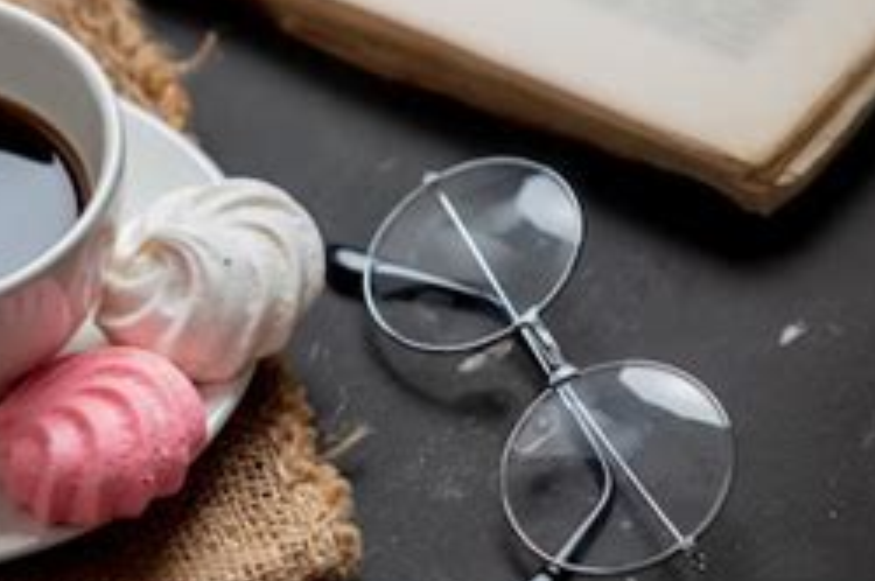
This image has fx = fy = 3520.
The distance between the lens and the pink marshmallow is seven hundred forty-four millimetres.
